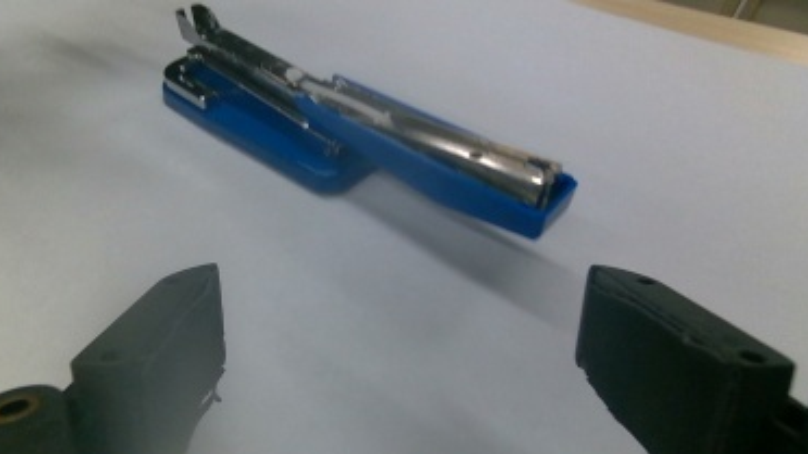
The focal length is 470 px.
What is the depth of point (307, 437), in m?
0.135
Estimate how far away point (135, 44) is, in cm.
30.4
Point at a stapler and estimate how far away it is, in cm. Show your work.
Position in the image: (331, 131)
Edges: (335, 192), (379, 93)
Span in pixels = √((379 - 335)² + (192 - 93)²) = 108 px
Physical span ≈ 4.4 cm
Distance from the camera = focal length × physical span / span in pixels = 470 × 4.4 / 108 = 19.1 cm
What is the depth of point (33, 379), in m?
0.149
